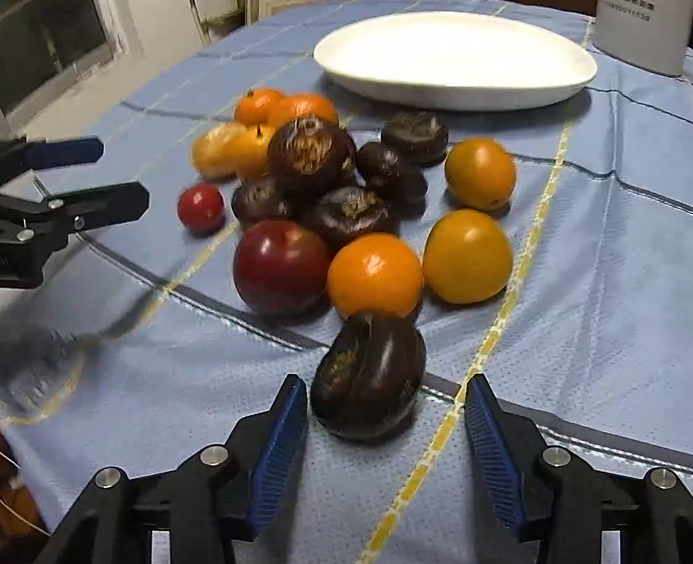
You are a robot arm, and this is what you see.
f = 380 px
### Quick one: depth of pixel (458, 119)?
a. 248 mm
b. 113 mm
a

### Tell me if pixel (324, 271) is farther away than pixel (221, 127).
a. No
b. Yes
a

### What distance is pixel (394, 62) from the camera at?
a. 150 mm
b. 327 mm
b

### From where the camera is, is pixel (470, 34) the more distant one compared to pixel (129, 294)?
a. No
b. Yes
b

### How much is the distance from pixel (394, 62) to pixel (324, 271)?
a. 281 mm
b. 506 mm
a

